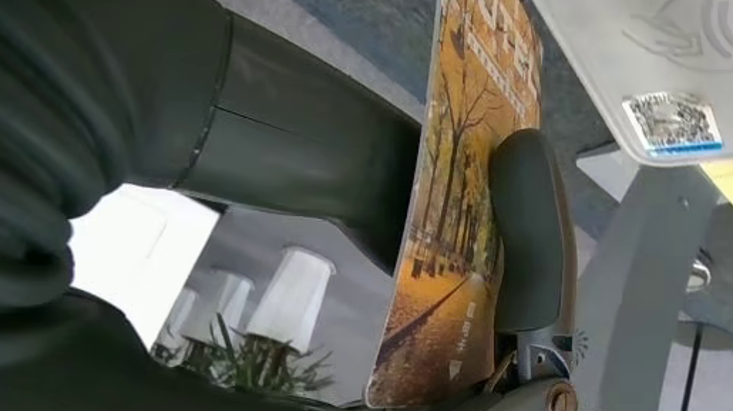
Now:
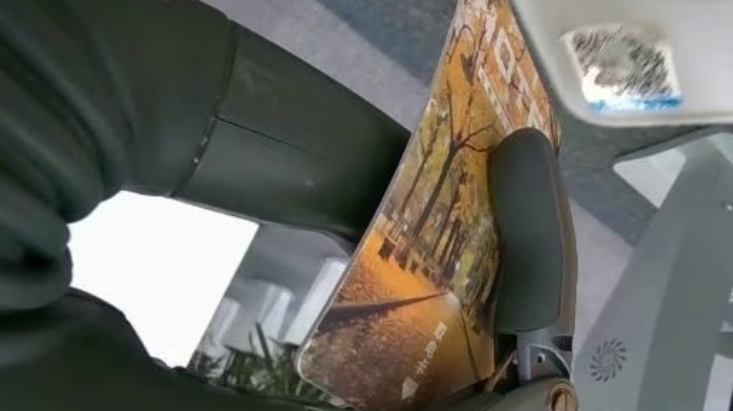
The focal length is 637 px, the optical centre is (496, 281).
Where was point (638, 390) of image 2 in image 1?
[601, 378]
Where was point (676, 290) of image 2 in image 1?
[636, 282]
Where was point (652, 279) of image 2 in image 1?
[613, 271]
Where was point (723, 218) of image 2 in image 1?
[680, 212]
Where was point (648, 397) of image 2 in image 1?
[609, 384]
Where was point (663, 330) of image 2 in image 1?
[624, 320]
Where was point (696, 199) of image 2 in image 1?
[655, 195]
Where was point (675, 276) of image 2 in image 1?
[635, 268]
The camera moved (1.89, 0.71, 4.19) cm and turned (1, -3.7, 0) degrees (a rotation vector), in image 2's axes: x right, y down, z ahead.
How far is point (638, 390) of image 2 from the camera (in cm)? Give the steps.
Match in image 1: (601, 378)
Lens distortion: small
With the camera's turn undone = (601, 378) rotated by (-1, 3.7, 0) degrees = (644, 391)
Shift in x = 644 − 638 = 6 px, too small to triangulate
Depth by eye ≈ 117.4 cm
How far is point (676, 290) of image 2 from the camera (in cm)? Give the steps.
Match in image 1: (636, 282)
Lens distortion: small
With the camera's turn undone = (636, 282) rotated by (-1, 3.7, 0) degrees = (680, 293)
Shift in x = 680 − 676 = 4 px, too small to triangulate
Depth by eye ≈ 127.0 cm
